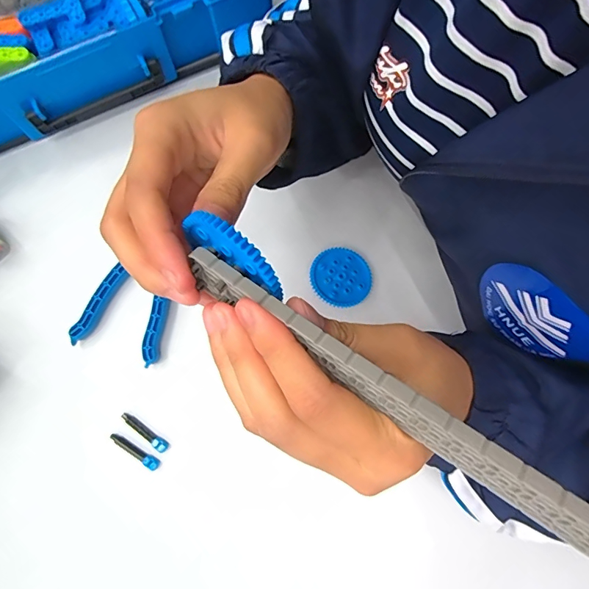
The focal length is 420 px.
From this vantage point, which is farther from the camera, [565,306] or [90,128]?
[90,128]

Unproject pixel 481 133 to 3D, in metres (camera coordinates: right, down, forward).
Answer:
(0.085, -0.074, 0.193)

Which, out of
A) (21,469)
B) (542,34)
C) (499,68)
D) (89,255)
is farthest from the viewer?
(89,255)

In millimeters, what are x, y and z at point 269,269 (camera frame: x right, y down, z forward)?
(-10, -10, 165)

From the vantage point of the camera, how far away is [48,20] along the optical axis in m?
0.34

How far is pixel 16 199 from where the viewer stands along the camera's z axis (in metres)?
0.38

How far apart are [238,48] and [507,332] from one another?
239mm

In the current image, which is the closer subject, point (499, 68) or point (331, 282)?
point (499, 68)

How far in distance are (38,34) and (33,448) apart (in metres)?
0.33

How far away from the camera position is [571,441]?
25.5cm

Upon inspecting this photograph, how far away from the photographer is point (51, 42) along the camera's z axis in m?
0.34

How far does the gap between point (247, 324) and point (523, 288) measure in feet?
0.50

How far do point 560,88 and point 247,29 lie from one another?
0.627 ft

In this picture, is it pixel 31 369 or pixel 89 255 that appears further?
pixel 89 255

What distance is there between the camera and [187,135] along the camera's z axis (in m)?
0.19

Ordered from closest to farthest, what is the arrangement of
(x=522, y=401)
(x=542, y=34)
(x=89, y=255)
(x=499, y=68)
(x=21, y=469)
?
(x=542, y=34)
(x=499, y=68)
(x=522, y=401)
(x=21, y=469)
(x=89, y=255)

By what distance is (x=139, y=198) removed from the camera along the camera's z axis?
16.8 cm

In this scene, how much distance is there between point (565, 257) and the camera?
0.19m

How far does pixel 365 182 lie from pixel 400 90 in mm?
142

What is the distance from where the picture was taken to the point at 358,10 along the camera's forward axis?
21.8 centimetres

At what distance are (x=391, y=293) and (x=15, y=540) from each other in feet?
1.14

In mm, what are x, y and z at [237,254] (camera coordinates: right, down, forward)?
(-22, -16, 164)

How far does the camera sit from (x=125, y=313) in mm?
348
